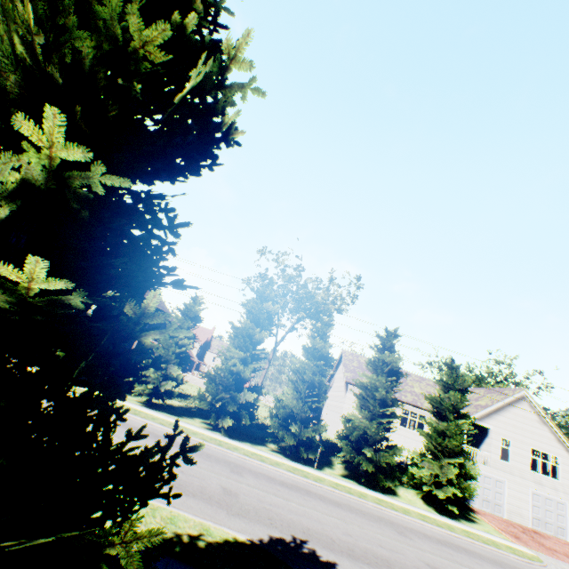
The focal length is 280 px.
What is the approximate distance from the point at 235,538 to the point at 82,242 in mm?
8536

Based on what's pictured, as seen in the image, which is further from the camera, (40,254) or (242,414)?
(242,414)

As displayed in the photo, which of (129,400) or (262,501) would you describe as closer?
(262,501)

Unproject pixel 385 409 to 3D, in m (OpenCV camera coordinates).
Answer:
(7.34, 9.08, 20.69)

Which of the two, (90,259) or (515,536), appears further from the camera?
(515,536)

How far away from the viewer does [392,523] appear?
13.9 meters

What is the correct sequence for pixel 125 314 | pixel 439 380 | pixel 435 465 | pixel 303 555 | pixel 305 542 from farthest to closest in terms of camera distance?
pixel 439 380, pixel 435 465, pixel 305 542, pixel 303 555, pixel 125 314

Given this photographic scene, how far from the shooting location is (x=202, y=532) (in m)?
7.29

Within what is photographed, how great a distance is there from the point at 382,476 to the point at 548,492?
18683 mm

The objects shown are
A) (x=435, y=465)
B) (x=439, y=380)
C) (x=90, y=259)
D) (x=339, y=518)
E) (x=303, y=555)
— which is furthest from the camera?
(x=439, y=380)

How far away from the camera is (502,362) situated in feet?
139

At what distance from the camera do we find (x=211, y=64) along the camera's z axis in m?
2.96

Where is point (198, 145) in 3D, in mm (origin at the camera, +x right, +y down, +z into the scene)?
(-1079, -1750, 3578)

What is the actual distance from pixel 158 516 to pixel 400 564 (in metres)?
8.38

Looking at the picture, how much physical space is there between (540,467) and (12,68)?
39207mm

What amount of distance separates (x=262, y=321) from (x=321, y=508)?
12384 mm

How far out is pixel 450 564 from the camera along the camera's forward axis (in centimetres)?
1131

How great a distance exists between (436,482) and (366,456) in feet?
17.1

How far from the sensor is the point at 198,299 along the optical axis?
24531 mm

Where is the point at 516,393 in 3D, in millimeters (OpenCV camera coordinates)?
(22336, 10503, 27438)

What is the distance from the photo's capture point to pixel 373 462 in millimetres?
19703

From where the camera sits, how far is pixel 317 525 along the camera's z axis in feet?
34.2

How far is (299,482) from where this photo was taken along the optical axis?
1528 centimetres
